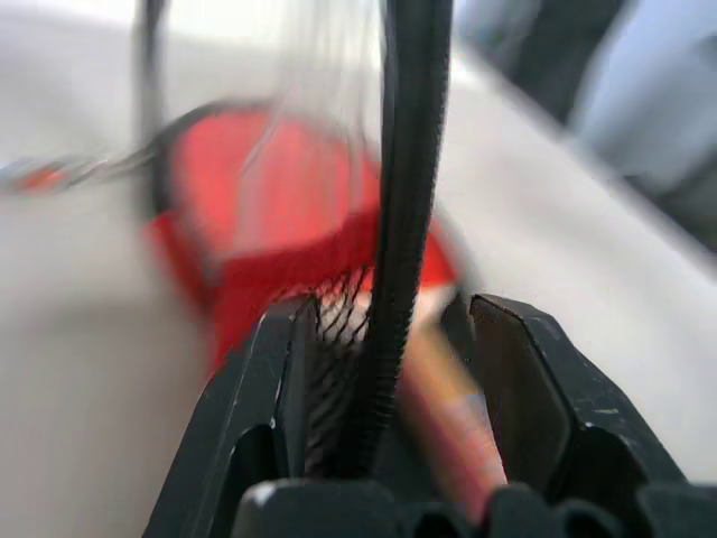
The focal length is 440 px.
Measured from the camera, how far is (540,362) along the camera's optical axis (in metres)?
0.071

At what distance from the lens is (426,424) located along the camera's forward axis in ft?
0.607

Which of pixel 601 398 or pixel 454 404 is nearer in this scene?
pixel 601 398

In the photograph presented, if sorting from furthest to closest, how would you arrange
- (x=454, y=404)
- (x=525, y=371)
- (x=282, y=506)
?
(x=454, y=404), (x=525, y=371), (x=282, y=506)

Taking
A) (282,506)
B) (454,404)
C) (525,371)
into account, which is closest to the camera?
(282,506)

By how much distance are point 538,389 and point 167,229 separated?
16.5cm

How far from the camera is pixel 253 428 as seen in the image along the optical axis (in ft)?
0.199

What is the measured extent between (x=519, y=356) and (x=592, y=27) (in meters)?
0.959

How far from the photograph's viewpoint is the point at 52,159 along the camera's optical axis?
0.667 ft

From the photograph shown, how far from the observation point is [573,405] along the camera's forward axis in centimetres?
6.4

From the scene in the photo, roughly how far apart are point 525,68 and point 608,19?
17.1cm

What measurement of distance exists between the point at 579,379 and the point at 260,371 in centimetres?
4.9

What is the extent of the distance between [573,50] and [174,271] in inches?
35.45

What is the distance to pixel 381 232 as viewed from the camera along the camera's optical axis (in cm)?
7.5

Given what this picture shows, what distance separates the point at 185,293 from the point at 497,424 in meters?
0.143

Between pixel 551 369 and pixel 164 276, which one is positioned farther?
pixel 164 276

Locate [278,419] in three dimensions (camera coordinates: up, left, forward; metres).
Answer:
(-0.021, 0.011, 0.062)

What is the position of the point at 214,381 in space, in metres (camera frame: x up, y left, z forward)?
(-0.017, 0.022, 0.067)

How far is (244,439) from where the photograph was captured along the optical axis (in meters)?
0.060

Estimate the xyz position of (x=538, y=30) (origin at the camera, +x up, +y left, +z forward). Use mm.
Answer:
(446, -333, 807)

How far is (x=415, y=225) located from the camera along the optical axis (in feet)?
0.242

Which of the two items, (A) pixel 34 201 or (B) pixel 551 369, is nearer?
(B) pixel 551 369

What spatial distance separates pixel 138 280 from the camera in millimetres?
182
